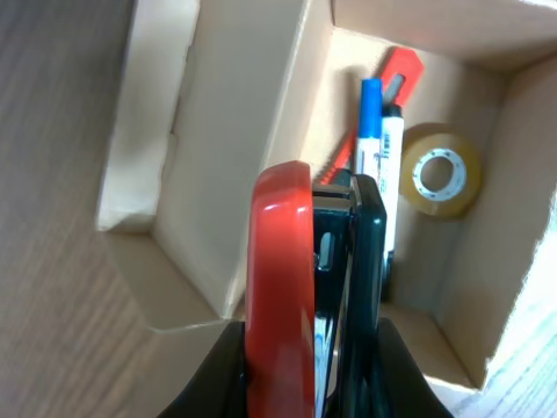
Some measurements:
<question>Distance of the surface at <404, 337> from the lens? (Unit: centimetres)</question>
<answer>23.0 centimetres</answer>
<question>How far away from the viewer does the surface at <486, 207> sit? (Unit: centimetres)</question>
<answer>24.0 centimetres</answer>
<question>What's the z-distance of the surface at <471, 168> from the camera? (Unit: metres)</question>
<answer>0.252 metres</answer>
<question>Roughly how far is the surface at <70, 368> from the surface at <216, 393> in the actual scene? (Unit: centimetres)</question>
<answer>34.4 centimetres</answer>
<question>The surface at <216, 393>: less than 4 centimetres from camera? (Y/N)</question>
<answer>N</answer>
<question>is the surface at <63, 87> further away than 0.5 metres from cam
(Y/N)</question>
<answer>N</answer>
